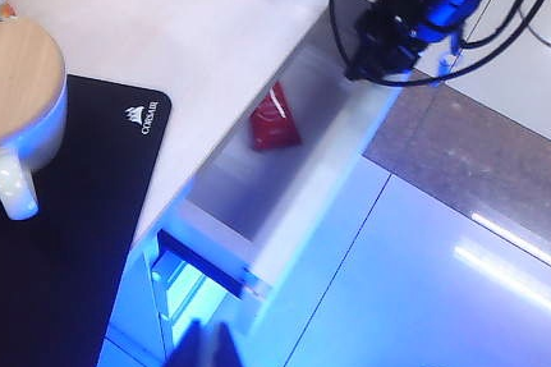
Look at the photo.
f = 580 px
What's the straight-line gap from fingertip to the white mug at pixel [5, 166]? I estimate 27.7 cm.
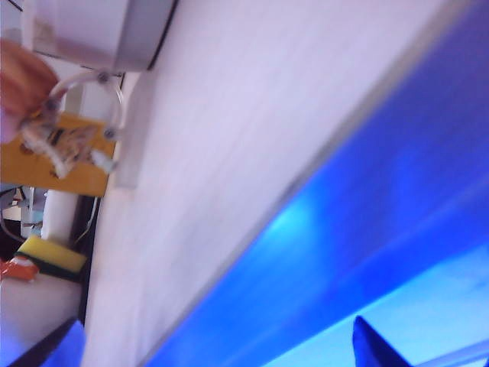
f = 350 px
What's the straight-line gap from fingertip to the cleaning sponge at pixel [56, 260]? I estimate 37.1 cm.
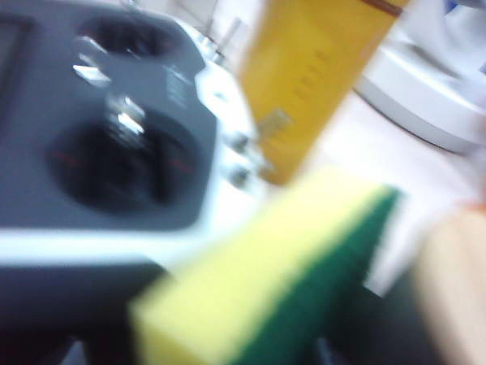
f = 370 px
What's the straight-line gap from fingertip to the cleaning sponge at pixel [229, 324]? I estimate 2.1 cm.
